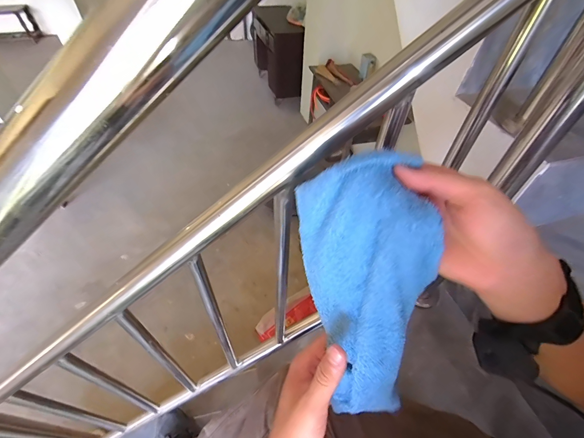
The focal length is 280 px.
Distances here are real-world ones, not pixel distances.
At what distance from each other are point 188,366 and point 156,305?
1.208ft

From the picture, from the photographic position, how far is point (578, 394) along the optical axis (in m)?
0.291

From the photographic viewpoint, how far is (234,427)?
63.3cm

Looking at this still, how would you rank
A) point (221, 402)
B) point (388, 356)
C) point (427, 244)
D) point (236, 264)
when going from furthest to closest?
point (236, 264), point (221, 402), point (388, 356), point (427, 244)

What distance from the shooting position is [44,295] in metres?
1.791

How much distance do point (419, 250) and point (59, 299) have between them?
2.237 m

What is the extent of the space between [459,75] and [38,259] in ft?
8.308

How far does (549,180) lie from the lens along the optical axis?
491mm

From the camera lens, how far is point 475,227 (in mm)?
212

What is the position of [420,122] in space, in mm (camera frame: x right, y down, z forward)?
(307, -230, 674)

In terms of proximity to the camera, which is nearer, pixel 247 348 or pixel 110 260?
pixel 247 348

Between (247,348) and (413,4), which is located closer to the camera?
(413,4)

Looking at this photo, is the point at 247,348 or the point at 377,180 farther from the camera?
the point at 247,348

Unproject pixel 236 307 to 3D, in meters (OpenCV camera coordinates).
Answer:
(-0.333, 0.526, 1.679)

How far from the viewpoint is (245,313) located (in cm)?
165.0

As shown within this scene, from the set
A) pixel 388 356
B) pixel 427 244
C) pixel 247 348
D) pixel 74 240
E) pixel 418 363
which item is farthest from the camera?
pixel 74 240

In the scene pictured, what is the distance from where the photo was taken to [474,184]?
0.691 feet

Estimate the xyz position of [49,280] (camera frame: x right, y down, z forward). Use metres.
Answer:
(-1.606, 0.407, 1.862)

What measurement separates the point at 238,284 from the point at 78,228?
1304mm

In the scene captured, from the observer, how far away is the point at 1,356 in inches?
59.24

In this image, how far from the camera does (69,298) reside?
5.764 ft

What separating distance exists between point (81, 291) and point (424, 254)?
2.163 metres

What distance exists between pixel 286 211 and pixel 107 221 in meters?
2.160
